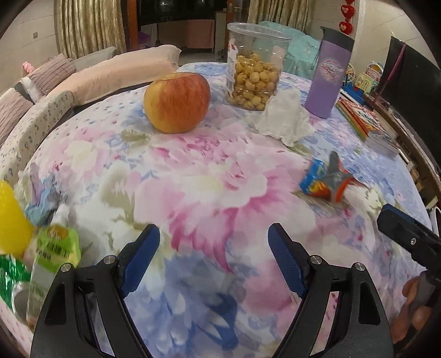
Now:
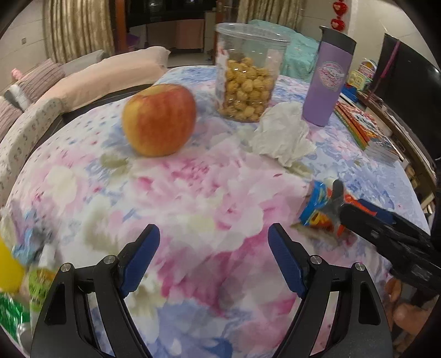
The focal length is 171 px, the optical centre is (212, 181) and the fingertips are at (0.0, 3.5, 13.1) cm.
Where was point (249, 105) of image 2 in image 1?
[256, 95]
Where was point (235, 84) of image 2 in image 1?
[243, 76]
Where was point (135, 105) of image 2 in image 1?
[157, 86]
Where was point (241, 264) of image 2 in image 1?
[248, 220]
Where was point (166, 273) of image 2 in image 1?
[177, 225]
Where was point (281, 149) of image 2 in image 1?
[283, 130]
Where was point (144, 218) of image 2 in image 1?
[161, 178]
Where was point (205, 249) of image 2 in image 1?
[215, 204]
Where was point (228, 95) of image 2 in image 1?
[238, 86]
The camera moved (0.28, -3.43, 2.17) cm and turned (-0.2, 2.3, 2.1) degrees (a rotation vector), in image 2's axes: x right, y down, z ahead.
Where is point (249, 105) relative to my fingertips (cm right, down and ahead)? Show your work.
In image 1: (256, 95)
Lens distortion: too large to triangulate
Depth by eye ≈ 23.4 cm
Right of the camera ≈ 5.6 cm
Down from the camera ≈ -11.3 cm
From the fingertips = (right, down, depth) − fingertips = (5.6, -11.3, 23.4) − (0.0, 3.5, 13.1) = (5.6, -14.8, 10.3) cm
Between the fingers? no
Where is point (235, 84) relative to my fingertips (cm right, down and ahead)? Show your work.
In image 1: (243, 76)
Lens distortion: too large to triangulate
Depth by eye ≈ 21.0 cm
Right of the camera ≈ 3.3 cm
Down from the camera ≈ -13.5 cm
From the fingertips = (right, down, depth) − fingertips = (3.3, -13.5, 21.0) − (0.0, 3.5, 13.1) = (3.3, -17.0, 7.9) cm
Between the fingers? no
